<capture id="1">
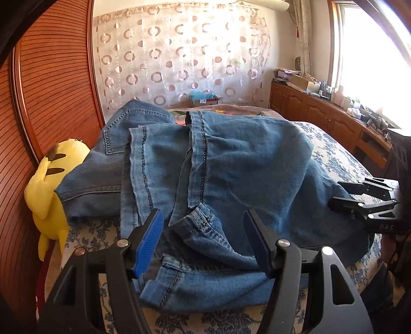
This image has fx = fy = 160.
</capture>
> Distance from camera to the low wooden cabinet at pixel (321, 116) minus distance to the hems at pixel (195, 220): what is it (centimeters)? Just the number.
107.3
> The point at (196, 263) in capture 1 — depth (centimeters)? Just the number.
12.3
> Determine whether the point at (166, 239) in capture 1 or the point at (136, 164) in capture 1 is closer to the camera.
point at (166, 239) in capture 1
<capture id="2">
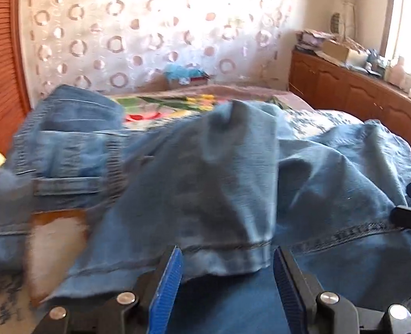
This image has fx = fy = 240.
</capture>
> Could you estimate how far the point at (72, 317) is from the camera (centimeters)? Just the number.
6.4
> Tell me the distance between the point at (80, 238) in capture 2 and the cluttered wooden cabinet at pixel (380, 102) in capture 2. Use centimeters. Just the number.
167.2
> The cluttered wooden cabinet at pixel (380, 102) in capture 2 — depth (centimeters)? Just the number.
121.1
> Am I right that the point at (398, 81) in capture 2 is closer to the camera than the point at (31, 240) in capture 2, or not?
No.
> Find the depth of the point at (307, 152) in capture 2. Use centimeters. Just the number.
20.5
